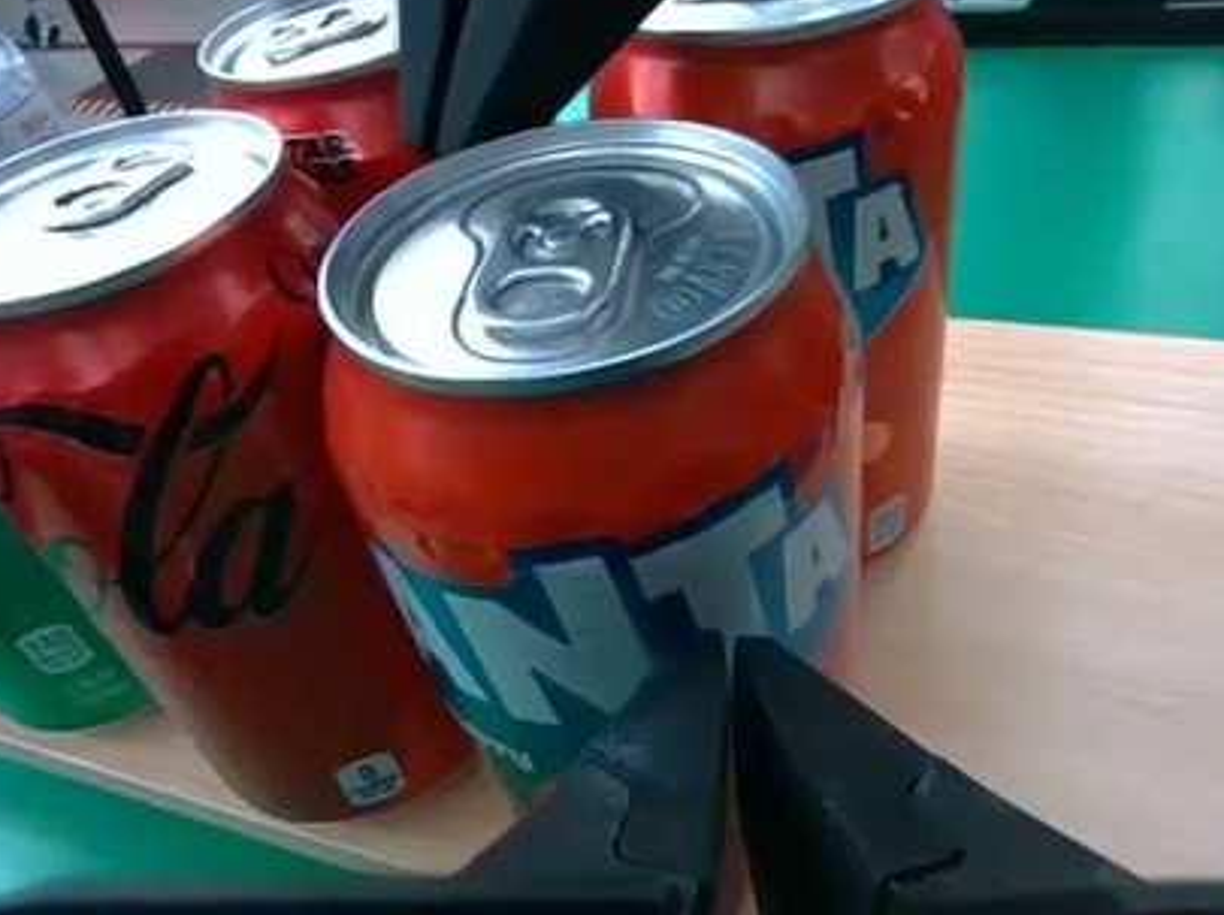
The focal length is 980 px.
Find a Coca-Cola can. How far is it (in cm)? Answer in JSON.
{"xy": [158, 433], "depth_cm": 12.5}
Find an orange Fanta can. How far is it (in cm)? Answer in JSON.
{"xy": [602, 469], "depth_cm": 9.5}
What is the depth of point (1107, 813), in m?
0.174
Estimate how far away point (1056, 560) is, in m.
0.218
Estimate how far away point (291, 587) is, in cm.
14.7
